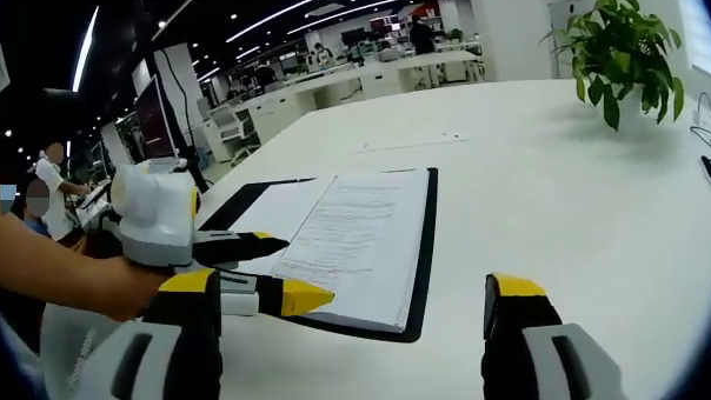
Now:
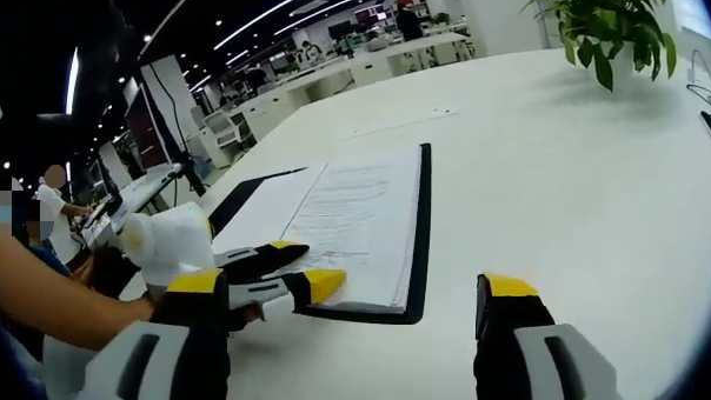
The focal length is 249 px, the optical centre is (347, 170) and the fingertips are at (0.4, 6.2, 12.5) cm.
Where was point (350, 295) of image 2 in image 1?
[353, 311]
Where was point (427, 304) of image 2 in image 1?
[426, 323]
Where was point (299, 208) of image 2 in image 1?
[306, 220]
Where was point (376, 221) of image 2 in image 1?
[381, 241]
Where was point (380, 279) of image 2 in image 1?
[383, 298]
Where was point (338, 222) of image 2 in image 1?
[344, 238]
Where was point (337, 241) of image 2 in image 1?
[342, 256]
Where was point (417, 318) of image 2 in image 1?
[415, 337]
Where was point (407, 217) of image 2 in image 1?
[412, 240]
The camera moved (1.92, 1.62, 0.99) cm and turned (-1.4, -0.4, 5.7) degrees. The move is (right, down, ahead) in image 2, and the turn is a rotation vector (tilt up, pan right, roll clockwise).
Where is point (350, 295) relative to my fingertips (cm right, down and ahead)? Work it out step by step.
Match in image 1: (353, 311)
Lens distortion: too large to triangulate
Estimated depth ≈ 21.0 cm
Right of the camera ≈ 0.2 cm
Down from the camera ≈ 11.7 cm
From the fingertips = (right, down, depth) − fingertips = (0.2, 11.7, 21.0) − (0.4, 6.2, 12.5) = (-0.2, 5.5, 8.5) cm
If I closed now, would that point be between the fingertips? no
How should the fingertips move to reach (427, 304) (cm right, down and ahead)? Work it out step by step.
Match in image 1: (426, 323)
Lens distortion: too large to triangulate
Estimated depth ≈ 18.6 cm
Right of the camera ≈ 7.0 cm
Down from the camera ≈ 11.7 cm
From the fingertips = (right, down, depth) − fingertips = (7.0, 11.7, 18.6) − (0.4, 6.2, 12.5) = (6.6, 5.5, 6.1) cm
If I closed now, would that point be between the fingertips? no
